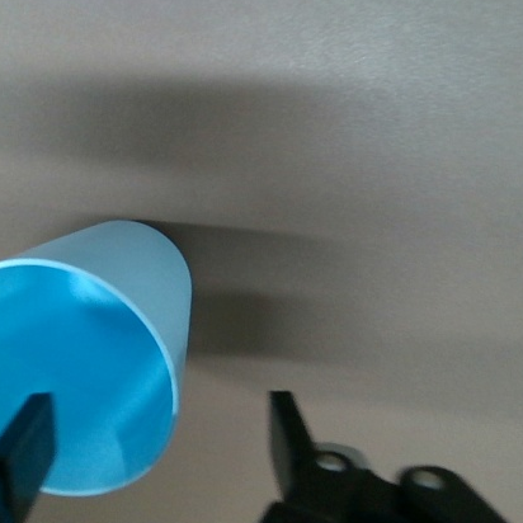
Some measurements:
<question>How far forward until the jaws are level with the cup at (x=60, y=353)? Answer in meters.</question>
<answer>0.039 m</answer>
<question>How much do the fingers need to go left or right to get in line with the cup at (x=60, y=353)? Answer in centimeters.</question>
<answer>4.4 cm left</answer>
